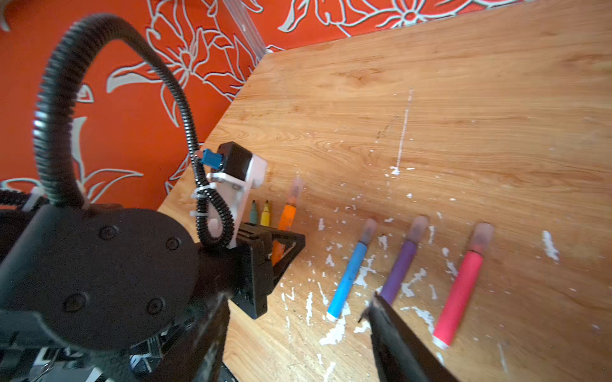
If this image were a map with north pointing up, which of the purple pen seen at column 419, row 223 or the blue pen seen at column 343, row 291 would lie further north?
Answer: the purple pen
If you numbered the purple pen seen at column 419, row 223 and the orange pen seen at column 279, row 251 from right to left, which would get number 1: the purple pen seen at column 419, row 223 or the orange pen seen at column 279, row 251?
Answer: the purple pen
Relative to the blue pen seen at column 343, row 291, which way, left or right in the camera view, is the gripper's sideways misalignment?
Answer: left
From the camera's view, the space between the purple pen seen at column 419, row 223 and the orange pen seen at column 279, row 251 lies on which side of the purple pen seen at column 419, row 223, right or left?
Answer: left
